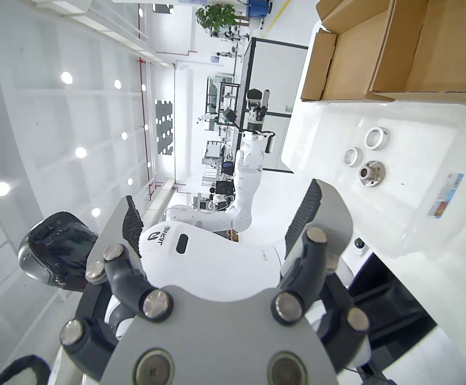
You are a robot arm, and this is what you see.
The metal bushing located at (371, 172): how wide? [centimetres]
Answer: 5.3 centimetres.
